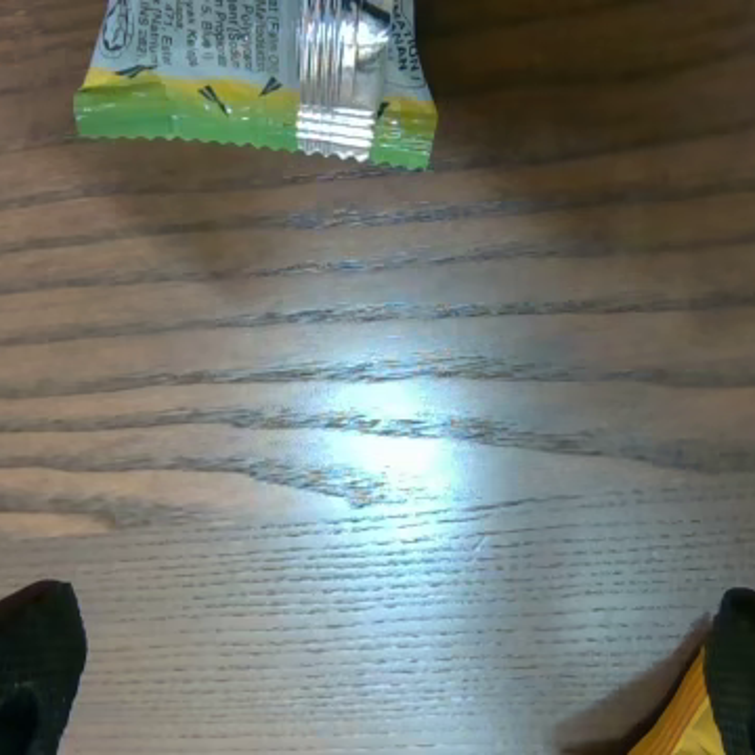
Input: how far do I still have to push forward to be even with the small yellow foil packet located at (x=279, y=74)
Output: 1.7 inches
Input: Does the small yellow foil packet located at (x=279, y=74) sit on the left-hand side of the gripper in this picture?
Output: yes
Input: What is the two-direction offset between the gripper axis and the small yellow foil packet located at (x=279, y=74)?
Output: 0.6 inches left, 2.7 inches up
